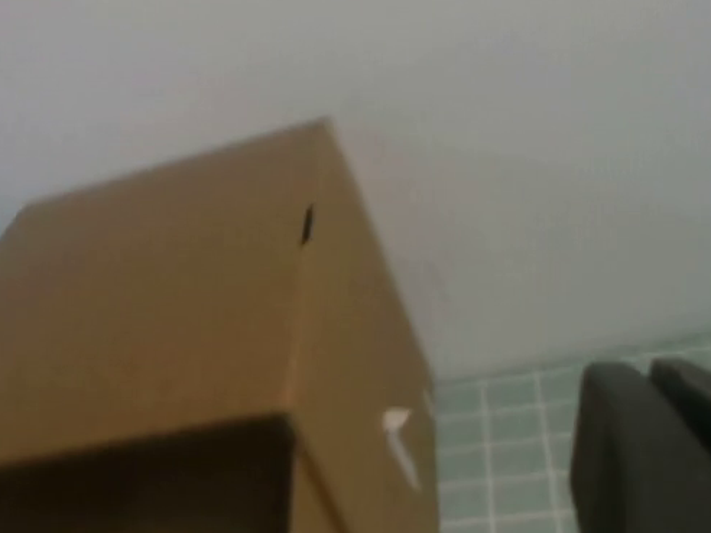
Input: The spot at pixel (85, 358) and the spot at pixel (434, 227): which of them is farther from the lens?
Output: spot at pixel (434, 227)
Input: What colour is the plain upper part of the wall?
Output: Pale grey or off-white
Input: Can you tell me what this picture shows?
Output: A blurry view of a large brown box-like object with an open, shadowed front, standing before a pale wall with a grid-patterned surface lower down and a dark shape at the right edge.
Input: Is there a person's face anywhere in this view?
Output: No, there is no face in view.
